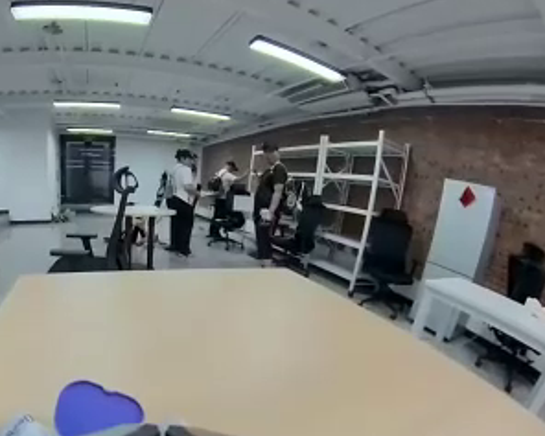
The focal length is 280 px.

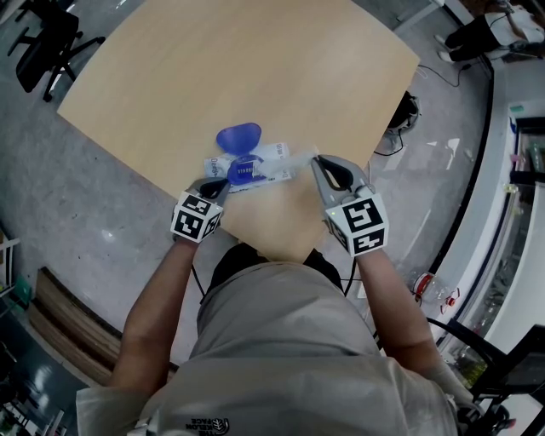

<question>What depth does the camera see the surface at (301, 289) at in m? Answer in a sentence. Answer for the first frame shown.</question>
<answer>The image puts the surface at (301, 289) at a depth of 0.95 m.</answer>
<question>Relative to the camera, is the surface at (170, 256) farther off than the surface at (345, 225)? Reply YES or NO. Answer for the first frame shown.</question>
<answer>NO</answer>
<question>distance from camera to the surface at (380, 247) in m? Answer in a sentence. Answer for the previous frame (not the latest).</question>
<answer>Along the camera's viewing axis, the surface at (380, 247) is 3.77 m out.</answer>
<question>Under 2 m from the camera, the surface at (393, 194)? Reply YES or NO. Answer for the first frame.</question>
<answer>NO</answer>
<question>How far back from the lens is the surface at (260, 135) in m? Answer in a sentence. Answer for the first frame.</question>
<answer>The distance from the camera to the surface at (260, 135) comes out to 6.58 m.</answer>
